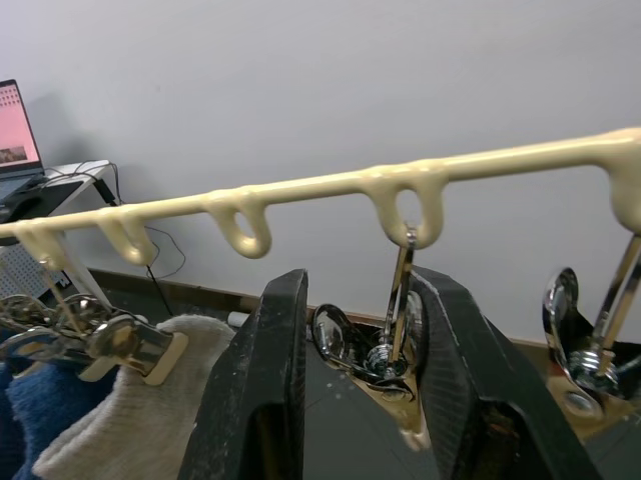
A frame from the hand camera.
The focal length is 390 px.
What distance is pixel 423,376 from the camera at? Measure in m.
0.084
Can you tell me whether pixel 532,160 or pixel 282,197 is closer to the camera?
pixel 532,160
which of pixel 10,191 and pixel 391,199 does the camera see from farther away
pixel 10,191
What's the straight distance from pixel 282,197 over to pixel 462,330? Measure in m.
0.046
